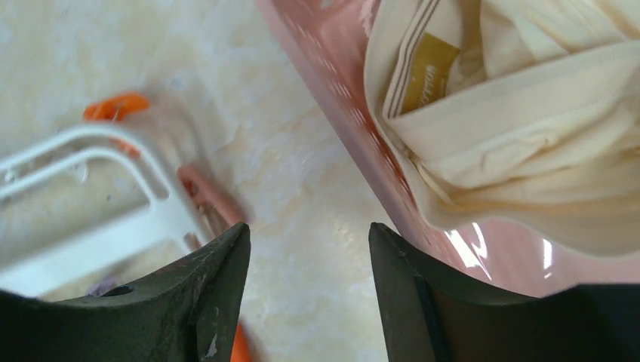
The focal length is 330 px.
If an object at the centre and the orange clip at column 107, row 111 were listed from right to left, would the orange clip at column 107, row 111 be listed after or before the centre object? after
If the camera pans left, does the pink basket at column 494, row 249 leave the frame earlier or later than whatever is at the centre right now? earlier
